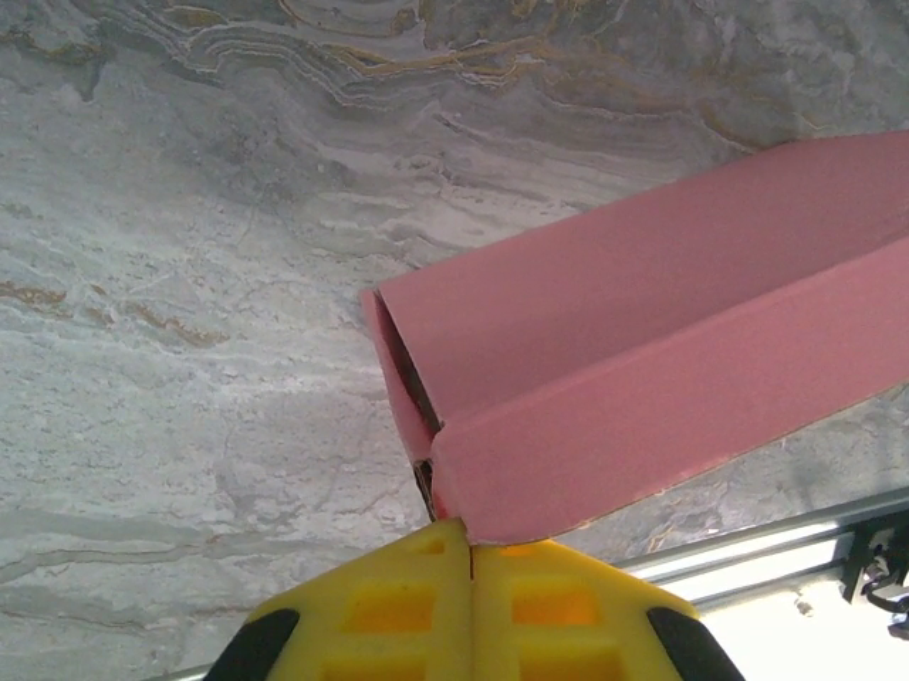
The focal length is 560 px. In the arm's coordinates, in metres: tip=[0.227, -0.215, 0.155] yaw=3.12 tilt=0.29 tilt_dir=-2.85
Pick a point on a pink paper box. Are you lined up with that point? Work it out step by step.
Pink paper box: at (583, 362)
Going straight down, the gripper lands at: (372, 316)
Error right in the image ≈ 0.020 m
Error up in the image ≈ 0.030 m (measured in the arm's xy plane; from this camera angle, the point appears below the landing spot)
Image right, in the arm's axes = (cos(yaw), sin(yaw)) = (cos(3.12), sin(3.12)) = (-1.000, 0.022)
Image up, in the arm's axes = (-sin(yaw), cos(yaw)) = (-0.022, -1.000)
Move = error right × image right + error up × image up = 0.020 × (-1.000, 0.022) + 0.030 × (-0.022, -1.000) = (-0.021, -0.030) m
New position = tip + move = (0.227, -0.215) + (-0.021, -0.030) = (0.206, -0.245) m
Distance to move = √((-0.021)² + (-0.030)²) = 0.037 m
Lined up (within 0.02 m)? 0.037 ≥ 0.02, so no
